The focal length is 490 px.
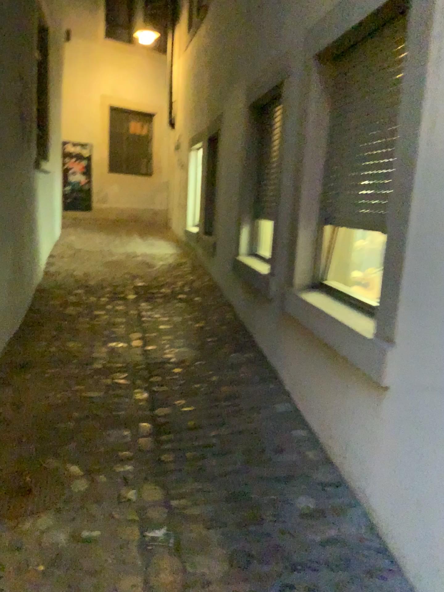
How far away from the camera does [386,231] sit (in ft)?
5.39

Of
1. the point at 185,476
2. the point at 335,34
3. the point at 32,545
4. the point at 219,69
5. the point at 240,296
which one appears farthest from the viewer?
the point at 219,69

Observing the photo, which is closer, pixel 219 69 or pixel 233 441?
pixel 233 441

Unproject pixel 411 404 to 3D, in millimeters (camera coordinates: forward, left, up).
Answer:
(1478, -572, -346)

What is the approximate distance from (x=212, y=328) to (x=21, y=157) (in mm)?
1999

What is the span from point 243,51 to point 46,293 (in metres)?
2.63

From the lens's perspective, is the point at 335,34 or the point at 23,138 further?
the point at 23,138

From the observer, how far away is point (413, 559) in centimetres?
145

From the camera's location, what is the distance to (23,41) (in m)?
3.63

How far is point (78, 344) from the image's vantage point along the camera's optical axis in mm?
3277

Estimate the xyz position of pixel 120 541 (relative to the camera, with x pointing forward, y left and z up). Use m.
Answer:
(1.63, 0.33, -0.84)

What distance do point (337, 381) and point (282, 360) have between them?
2.33 ft

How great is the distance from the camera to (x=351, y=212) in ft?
7.02

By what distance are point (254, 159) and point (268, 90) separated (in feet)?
1.71

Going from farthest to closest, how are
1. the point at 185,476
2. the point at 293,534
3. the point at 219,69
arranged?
the point at 219,69, the point at 185,476, the point at 293,534

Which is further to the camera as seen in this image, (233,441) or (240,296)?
(240,296)

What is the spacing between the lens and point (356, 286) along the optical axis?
2094 millimetres

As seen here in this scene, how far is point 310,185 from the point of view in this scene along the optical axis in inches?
101

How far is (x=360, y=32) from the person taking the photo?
6.37ft

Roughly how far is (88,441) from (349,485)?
1.12m

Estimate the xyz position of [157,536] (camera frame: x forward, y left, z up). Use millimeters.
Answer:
(1668, 216, -837)

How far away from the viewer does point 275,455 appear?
2.15 meters

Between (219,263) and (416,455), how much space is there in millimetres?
3330
